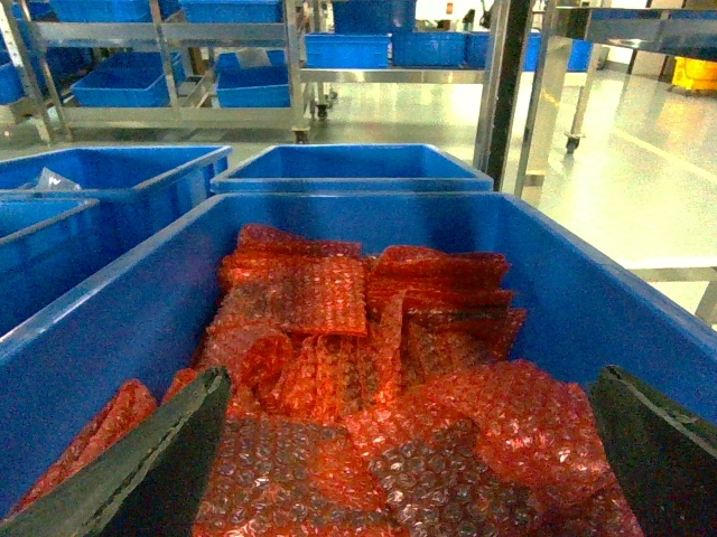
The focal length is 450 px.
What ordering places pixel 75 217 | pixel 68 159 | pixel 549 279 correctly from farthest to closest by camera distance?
pixel 68 159
pixel 75 217
pixel 549 279

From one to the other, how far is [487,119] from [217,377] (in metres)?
0.788

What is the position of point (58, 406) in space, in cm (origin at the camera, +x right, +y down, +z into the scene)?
(-15.8, 6.6, 23.1)

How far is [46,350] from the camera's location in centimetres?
22.6

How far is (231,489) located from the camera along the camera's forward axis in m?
0.209

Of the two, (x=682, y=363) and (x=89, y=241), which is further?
(x=89, y=241)

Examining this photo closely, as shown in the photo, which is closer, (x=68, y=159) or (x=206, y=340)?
(x=206, y=340)

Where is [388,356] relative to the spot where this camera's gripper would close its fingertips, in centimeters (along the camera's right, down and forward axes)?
(0.8, 3.5, 23.4)

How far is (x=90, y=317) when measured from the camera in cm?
26.0

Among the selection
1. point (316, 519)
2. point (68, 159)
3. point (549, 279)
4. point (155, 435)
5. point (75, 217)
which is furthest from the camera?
point (68, 159)

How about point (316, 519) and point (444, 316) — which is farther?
point (444, 316)

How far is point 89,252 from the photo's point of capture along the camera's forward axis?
0.495 m

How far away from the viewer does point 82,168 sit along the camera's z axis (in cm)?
95.3

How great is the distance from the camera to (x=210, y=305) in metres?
0.439

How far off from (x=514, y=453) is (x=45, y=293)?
433mm

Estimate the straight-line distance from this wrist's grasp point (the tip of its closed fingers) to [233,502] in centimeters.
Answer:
14.6

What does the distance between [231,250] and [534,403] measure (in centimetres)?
37.2

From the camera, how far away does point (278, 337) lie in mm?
335

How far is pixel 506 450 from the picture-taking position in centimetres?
23.9

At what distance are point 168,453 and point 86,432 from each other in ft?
0.708

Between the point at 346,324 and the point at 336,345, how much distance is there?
0.019 m

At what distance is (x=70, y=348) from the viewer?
0.242m

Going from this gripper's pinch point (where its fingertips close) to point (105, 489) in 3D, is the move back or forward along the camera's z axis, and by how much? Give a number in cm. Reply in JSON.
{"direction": "back", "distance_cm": 3.8}

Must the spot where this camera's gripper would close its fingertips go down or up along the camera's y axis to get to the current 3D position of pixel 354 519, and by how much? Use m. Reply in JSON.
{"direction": "down", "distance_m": 0.090}

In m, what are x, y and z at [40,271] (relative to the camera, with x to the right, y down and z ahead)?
(-0.303, -0.007, 0.418)

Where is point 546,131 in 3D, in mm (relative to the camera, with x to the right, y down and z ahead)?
(309, -252, 767)

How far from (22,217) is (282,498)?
0.495m
